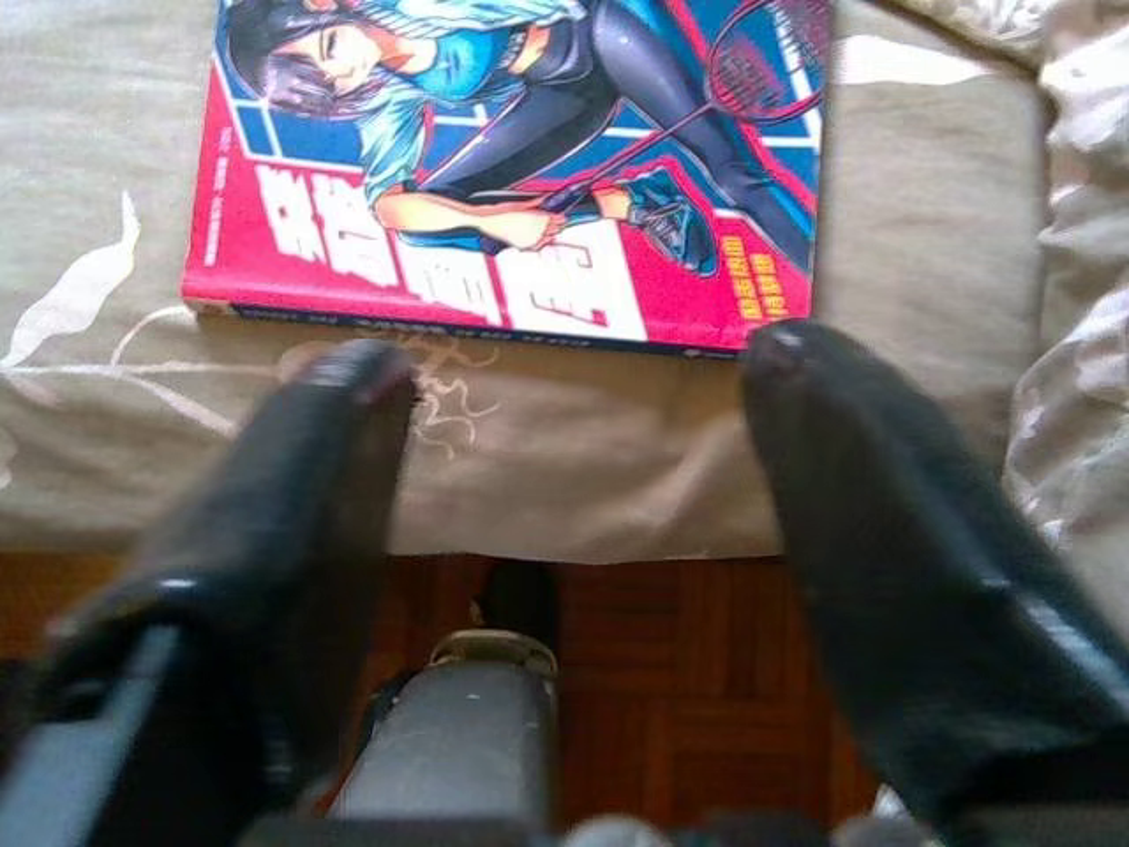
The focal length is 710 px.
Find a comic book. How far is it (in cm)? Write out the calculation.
Position in the image: (561, 172)
Edges: (202, 138), (815, 181)
Span in pixels = sqrt((815 - 202)^2 + (181 - 138)^2) = 615 px
Real span ≈ 21.0 cm
Distance from the camera = focal length * real span / span in pixels = 710 * 21.0 / 615 = 24.2 cm
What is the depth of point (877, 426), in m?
0.07
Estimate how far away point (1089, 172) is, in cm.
20.2
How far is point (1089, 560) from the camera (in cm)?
19.3
